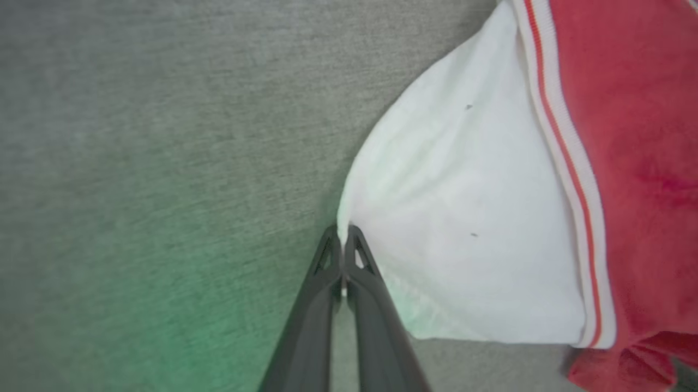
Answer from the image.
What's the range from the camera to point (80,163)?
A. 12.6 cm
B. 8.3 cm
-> B
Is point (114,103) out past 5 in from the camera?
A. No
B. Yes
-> A
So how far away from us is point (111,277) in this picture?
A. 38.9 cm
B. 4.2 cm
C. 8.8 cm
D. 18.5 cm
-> C
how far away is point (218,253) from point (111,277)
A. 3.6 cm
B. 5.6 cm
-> A
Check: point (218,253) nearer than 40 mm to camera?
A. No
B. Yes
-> A
